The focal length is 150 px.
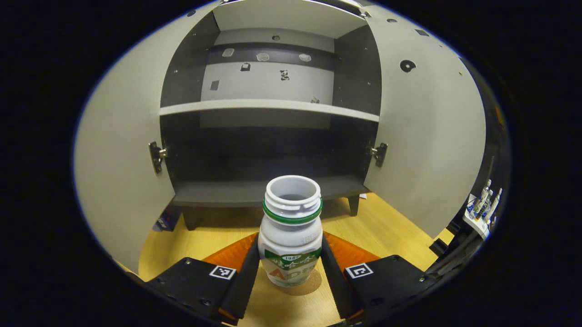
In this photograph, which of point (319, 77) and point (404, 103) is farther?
point (319, 77)

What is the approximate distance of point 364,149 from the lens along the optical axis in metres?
0.33

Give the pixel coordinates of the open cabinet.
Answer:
[182,81]

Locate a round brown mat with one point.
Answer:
(305, 289)

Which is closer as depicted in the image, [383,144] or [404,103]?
[404,103]

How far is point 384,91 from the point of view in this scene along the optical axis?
0.24m

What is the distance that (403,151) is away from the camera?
0.722 ft

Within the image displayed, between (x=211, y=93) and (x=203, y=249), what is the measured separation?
531 mm

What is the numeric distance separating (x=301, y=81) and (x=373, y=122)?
1.064 ft

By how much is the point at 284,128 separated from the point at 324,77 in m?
0.29

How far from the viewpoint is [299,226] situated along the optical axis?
0.09 meters

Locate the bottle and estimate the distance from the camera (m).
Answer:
[291,227], 0.084 m

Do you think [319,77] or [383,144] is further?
[319,77]

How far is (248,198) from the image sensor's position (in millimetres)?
260

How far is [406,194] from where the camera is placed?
210mm

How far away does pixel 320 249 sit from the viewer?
103mm

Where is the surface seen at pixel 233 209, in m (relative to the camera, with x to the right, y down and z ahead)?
(-0.160, 0.139, 0.369)

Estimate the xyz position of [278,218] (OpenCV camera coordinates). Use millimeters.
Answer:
(-7, 36, 82)

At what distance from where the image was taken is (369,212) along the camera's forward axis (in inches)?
15.47

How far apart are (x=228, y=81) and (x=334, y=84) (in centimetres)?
39.9
